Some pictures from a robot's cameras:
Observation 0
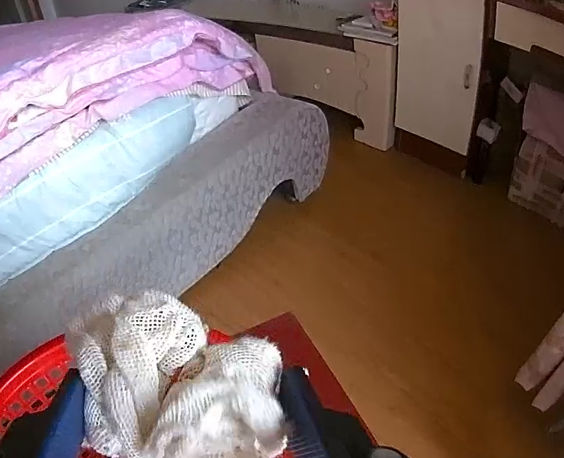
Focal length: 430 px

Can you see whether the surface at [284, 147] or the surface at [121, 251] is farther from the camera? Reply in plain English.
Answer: I think the surface at [284, 147].
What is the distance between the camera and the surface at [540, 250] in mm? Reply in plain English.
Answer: That's 1069 mm.
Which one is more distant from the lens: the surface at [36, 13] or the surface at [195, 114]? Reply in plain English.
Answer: The farther one is the surface at [36, 13].
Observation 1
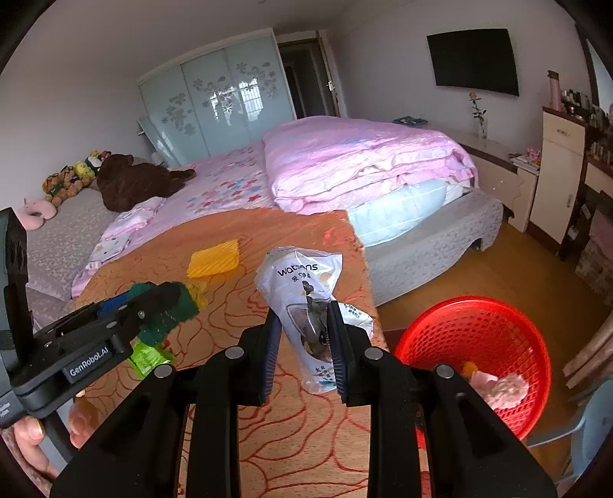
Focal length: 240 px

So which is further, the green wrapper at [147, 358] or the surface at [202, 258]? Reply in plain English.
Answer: The surface at [202, 258] is farther.
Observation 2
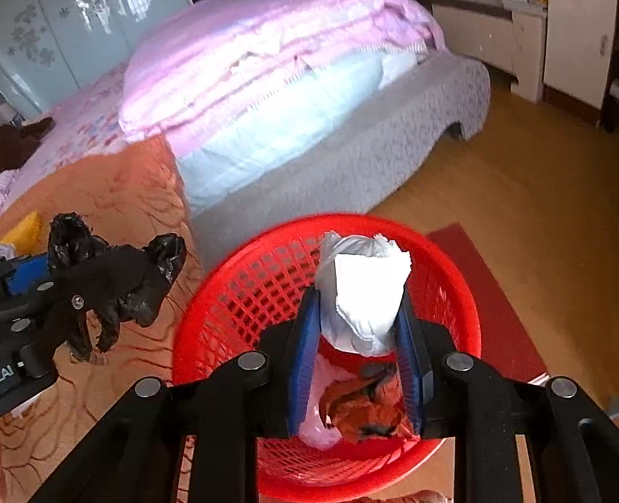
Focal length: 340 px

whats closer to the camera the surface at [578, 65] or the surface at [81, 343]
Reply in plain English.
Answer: Looks like the surface at [81, 343].
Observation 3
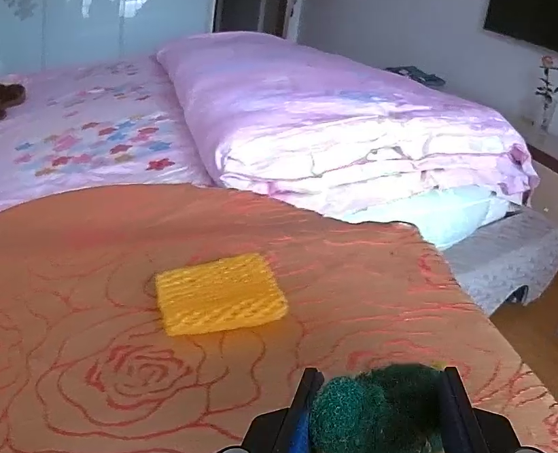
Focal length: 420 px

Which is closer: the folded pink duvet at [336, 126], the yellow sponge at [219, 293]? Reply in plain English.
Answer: It's the yellow sponge.
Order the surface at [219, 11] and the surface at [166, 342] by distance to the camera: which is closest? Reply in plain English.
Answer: Looks like the surface at [166, 342].
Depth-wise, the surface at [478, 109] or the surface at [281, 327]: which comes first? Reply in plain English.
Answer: The surface at [281, 327] is nearer.
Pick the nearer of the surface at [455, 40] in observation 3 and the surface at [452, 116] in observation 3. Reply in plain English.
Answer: That's the surface at [452, 116] in observation 3.
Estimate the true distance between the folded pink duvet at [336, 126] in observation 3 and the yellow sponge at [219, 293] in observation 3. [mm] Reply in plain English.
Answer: It comes to 562 mm.
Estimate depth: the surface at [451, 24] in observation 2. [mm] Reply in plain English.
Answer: Around 1208 mm.
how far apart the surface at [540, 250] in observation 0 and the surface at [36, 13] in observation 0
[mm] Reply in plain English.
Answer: They're about 4065 mm apart.
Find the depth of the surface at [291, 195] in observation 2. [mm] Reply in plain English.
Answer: About 809 mm from the camera.
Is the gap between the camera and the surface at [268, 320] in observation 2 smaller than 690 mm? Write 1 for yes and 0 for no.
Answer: 1
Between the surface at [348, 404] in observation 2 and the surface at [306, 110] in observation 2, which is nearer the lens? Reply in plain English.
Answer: The surface at [348, 404] in observation 2, I think.
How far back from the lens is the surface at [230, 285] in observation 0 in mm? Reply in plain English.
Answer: The camera is 1008 mm from the surface at [230, 285] in observation 0.
